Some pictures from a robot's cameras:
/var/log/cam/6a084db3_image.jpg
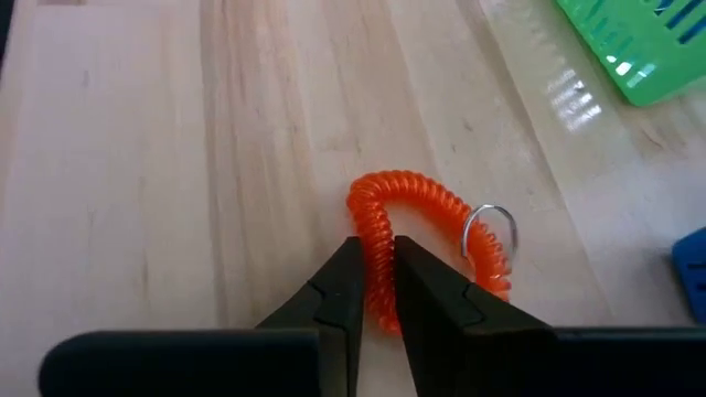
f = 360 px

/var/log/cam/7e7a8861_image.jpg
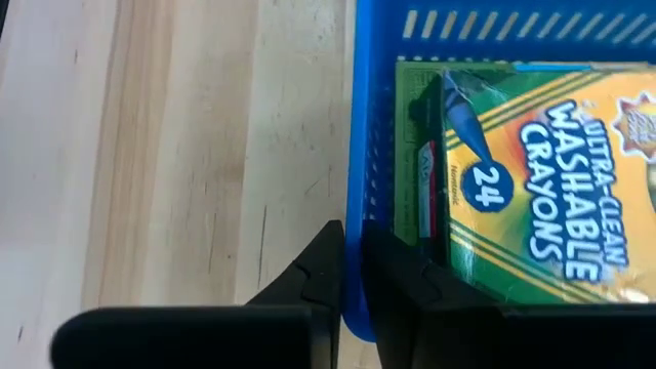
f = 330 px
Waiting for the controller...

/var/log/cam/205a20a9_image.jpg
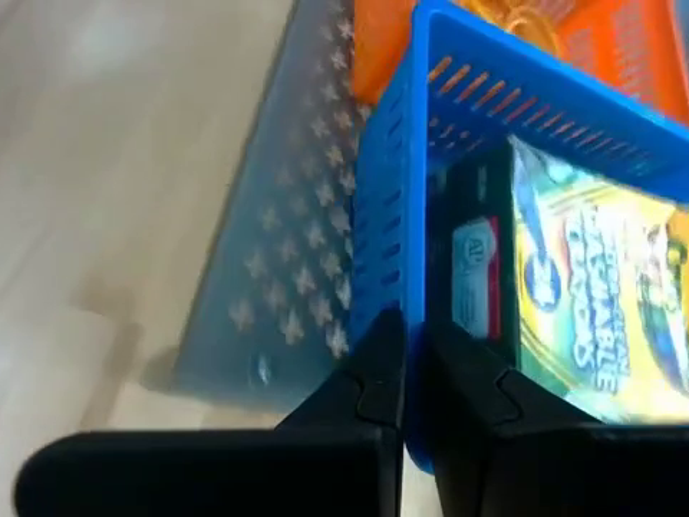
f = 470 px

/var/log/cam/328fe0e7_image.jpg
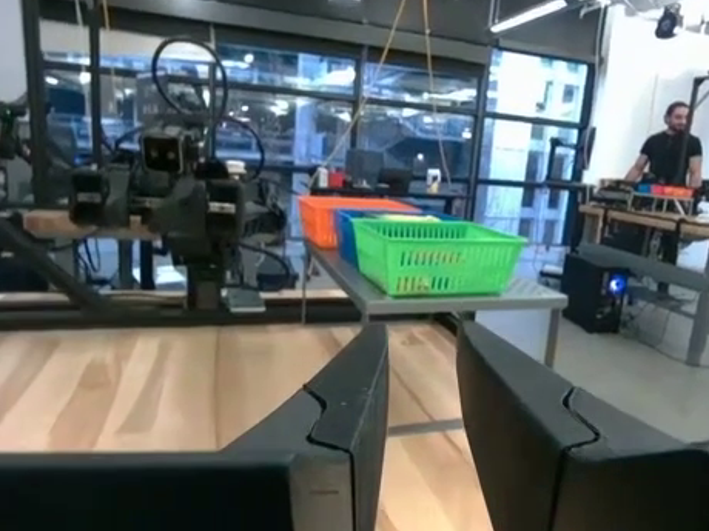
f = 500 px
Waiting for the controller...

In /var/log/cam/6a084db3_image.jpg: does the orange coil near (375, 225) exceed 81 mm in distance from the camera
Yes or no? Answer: yes
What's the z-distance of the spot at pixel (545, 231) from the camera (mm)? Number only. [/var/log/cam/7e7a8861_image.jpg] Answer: 92
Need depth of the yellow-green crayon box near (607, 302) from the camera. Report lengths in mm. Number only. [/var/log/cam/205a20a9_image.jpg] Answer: 132
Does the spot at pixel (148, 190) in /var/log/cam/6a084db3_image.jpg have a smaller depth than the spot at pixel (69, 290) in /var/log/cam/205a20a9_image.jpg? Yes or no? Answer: yes
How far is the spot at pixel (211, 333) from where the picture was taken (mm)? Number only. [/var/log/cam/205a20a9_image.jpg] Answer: 262
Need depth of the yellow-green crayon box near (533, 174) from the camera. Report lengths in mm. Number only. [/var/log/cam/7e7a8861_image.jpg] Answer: 95
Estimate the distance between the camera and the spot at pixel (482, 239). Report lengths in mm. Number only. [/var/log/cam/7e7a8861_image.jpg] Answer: 93
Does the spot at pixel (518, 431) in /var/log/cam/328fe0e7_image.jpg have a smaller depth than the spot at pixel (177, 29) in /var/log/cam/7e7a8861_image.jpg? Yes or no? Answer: yes
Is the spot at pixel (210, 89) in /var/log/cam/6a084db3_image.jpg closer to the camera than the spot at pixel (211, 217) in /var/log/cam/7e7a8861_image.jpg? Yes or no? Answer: yes
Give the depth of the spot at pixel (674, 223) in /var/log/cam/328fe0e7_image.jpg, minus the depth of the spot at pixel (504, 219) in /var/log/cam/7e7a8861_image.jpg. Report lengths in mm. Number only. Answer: 2801
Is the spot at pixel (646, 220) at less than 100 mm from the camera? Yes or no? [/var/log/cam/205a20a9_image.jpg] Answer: no
